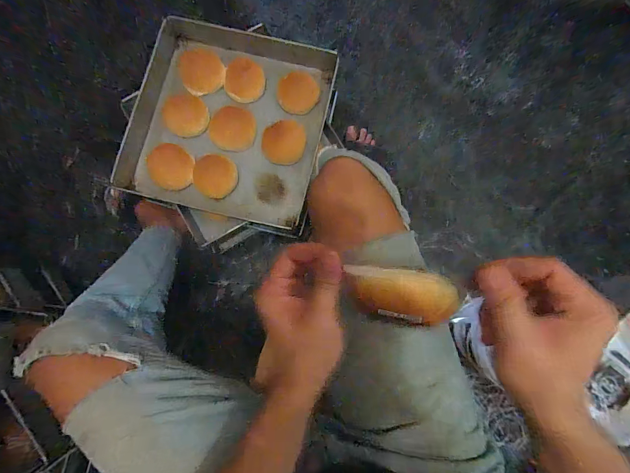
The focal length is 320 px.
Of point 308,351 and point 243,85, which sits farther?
point 243,85

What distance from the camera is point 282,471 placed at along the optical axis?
1.051 feet

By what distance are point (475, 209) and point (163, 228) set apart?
83.2 cm

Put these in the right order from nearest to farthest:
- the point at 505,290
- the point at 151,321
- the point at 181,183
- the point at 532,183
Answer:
the point at 505,290 → the point at 151,321 → the point at 181,183 → the point at 532,183

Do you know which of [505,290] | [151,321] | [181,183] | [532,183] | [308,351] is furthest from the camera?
[532,183]

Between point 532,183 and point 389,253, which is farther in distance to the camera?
point 532,183

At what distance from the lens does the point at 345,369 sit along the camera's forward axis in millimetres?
381

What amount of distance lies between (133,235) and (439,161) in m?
0.84

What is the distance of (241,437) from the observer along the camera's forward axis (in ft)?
1.05

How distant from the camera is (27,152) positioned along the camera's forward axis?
1.840 feet

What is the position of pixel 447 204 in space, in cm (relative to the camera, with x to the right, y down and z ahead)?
(38.2, -9.3, 93.3)

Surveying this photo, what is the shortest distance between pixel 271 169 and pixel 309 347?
537 millimetres

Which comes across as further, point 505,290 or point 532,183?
point 532,183

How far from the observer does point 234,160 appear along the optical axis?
0.72 metres

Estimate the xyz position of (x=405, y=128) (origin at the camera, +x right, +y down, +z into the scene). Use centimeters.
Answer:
(27.0, -32.1, 95.9)

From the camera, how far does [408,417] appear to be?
37.3 cm

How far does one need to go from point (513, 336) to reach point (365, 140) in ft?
2.55

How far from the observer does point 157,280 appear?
2.077 feet

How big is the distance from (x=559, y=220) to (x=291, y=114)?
0.72m

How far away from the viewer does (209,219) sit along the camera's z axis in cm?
74.9

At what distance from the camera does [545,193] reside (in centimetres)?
83.7

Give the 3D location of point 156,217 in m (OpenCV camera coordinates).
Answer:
(-0.396, -0.046, 0.806)

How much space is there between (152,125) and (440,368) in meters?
0.76
